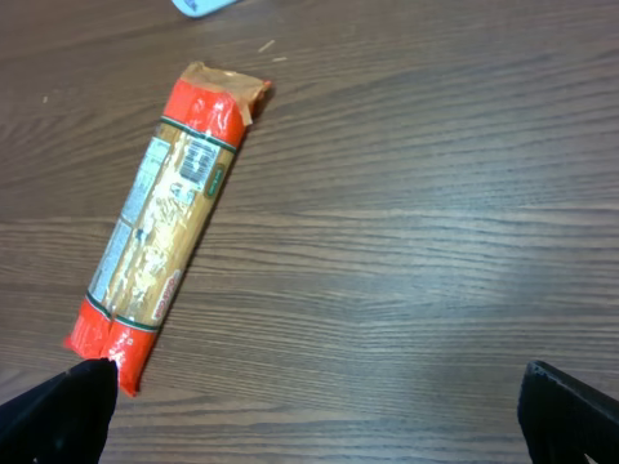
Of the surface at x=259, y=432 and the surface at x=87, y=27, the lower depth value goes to the surface at x=259, y=432.
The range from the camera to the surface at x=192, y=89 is 0.384 m.
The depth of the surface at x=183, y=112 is 0.382 m.
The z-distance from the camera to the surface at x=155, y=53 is 0.452 m.
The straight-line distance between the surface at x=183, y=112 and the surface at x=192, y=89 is 0.023 m.
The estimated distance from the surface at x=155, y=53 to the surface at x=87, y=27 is 0.115 m.
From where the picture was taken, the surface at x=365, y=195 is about 0.353 m away.
